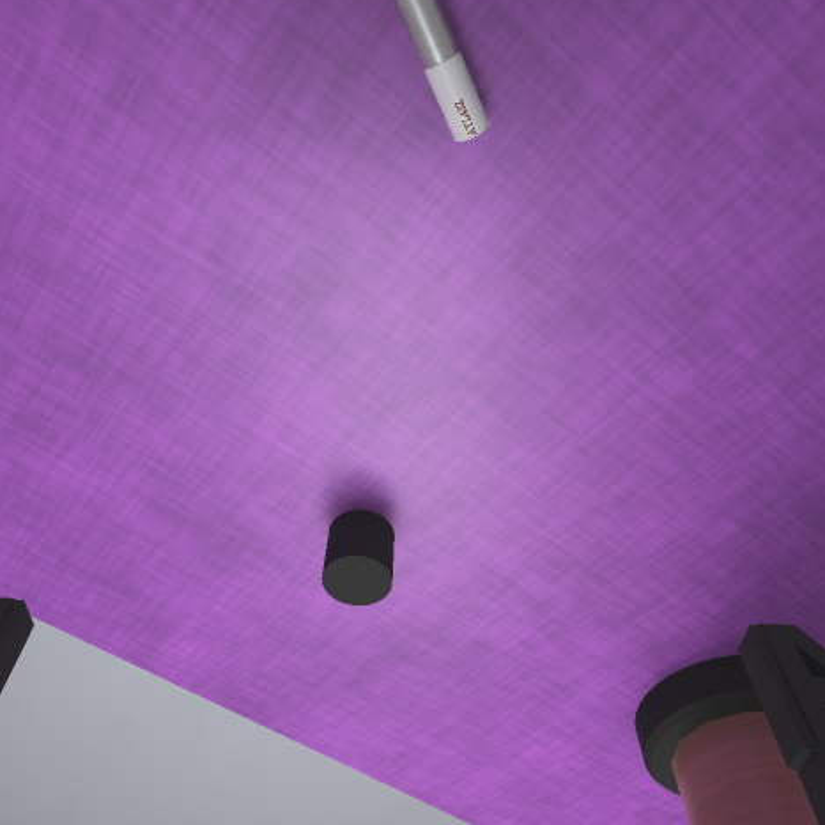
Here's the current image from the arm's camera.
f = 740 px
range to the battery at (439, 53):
19cm
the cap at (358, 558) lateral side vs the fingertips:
left
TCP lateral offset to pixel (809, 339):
14cm right
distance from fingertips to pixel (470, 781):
33cm
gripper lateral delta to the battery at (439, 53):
1cm right
